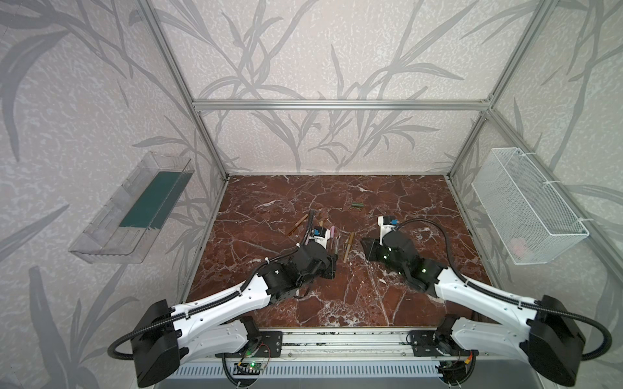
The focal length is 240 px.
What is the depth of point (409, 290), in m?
0.866
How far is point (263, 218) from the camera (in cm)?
106.9
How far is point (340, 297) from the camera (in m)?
0.851
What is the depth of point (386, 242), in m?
0.620
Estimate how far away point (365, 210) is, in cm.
109.9
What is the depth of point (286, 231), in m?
1.025
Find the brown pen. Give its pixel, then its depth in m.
(304, 217), 1.071 m
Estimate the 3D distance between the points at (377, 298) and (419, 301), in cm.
14.7
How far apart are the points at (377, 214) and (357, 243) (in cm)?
18.0
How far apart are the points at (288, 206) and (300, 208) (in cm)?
5.9
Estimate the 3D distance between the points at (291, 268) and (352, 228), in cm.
49.2
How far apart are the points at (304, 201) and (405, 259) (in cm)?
62.1
